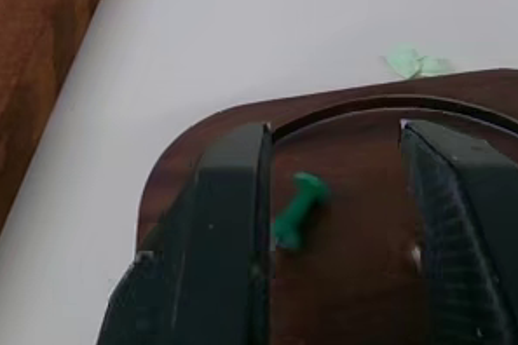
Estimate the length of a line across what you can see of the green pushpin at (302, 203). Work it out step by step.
Actual size ≈ 1.5 cm
Edge pixels: (283, 247), (315, 176)
Apparent size = √((315 - 283)² + (247 - 176)²) = 78 px
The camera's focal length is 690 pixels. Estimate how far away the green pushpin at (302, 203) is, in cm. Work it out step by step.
Depth = focal length × actual size / apparent size = 690 × 1.5 / 78 = 13.3 cm
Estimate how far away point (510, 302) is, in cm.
6.2
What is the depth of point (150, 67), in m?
0.168
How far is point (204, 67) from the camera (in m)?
0.166
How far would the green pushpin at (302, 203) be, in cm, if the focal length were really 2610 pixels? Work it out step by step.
Depth = focal length × actual size / apparent size = 2610 × 1.5 / 78 = 50.2 cm
